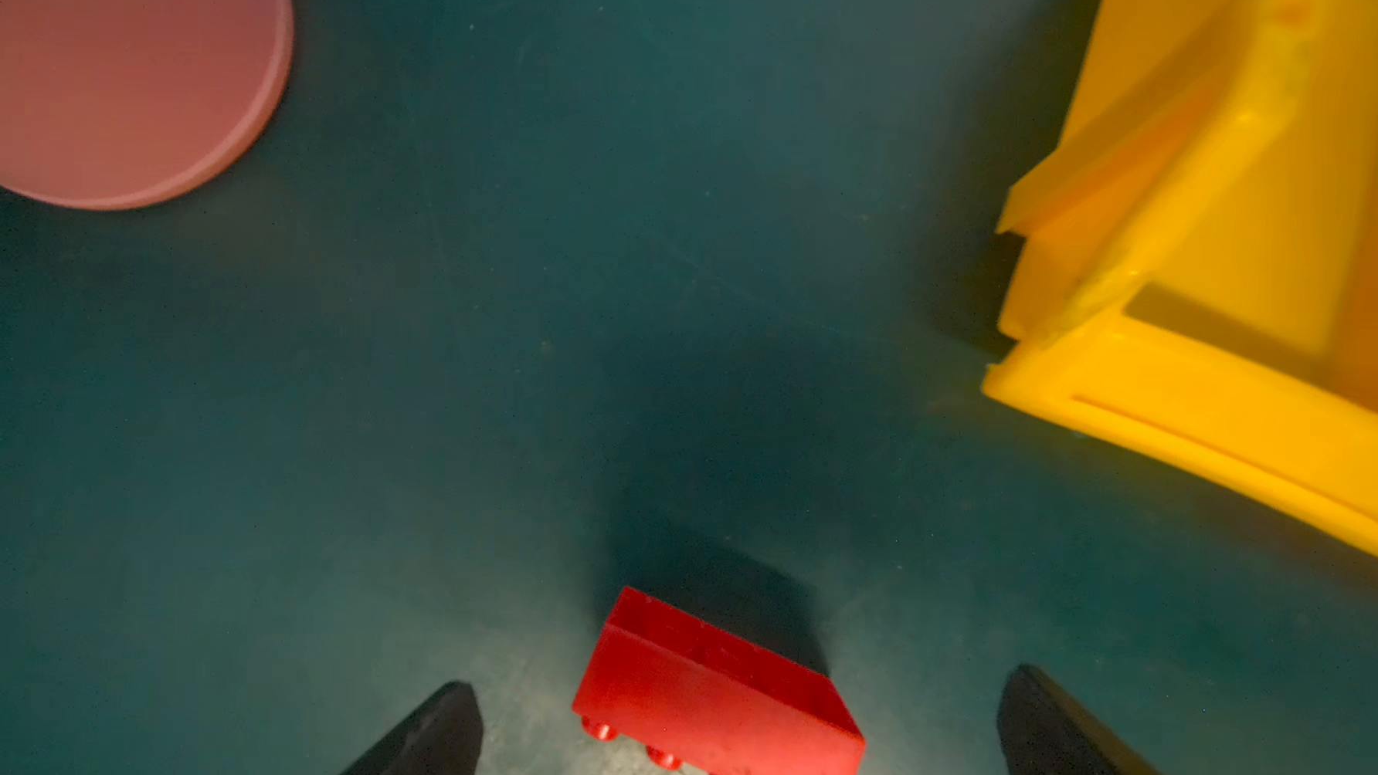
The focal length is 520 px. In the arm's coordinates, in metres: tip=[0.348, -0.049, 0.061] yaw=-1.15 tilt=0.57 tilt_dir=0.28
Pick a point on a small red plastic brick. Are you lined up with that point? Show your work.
Small red plastic brick: at (723, 708)
Where the gripper would land: (719, 586)
Error right in the picture ≈ -0.001 m
Error up in the picture ≈ -0.017 m
Picture right, in the arm's axes = (cos(yaw), sin(yaw)) = (cos(-1.15), sin(-1.15)) = (0.408, -0.913)
Picture up, in the arm's axes = (-sin(yaw), cos(yaw)) = (0.913, 0.408)
Move = error right × picture right + error up × picture up = -0.001 × (0.408, -0.913) + (-0.017) × (0.913, 0.408) = (-0.016, -0.006) m
Goal = tip + move = (0.348, -0.049) + (-0.016, -0.006) = (0.332, -0.055) m
Distance to move = √((-0.016)² + (-0.006)²) = 0.017 m
Lined up (within 0.02 m)? 0.017 < 0.02, so yes
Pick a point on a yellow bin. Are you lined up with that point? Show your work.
Yellow bin: at (1243, 315)
Where the gripper would land: (719, 586)
Error right in the picture ≈ 0.162 m
Error up in the picture ≈ 0.073 m
Picture right, in the arm's axes = (cos(yaw), sin(yaw)) = (cos(-1.15), sin(-1.15)) = (0.408, -0.913)
Picture up, in the arm's axes = (-sin(yaw), cos(yaw)) = (0.913, 0.408)
Move = error right × picture right + error up × picture up = 0.162 × (0.408, -0.913) + 0.073 × (0.913, 0.408) = (0.133, -0.118) m
Goal = tip + move = (0.348, -0.049) + (0.133, -0.118) = (0.481, -0.167) m
Distance to move = √(0.133² + (-0.118)²) = 0.178 m
Lined up (within 0.02 m)? 0.178 ≥ 0.02, so no
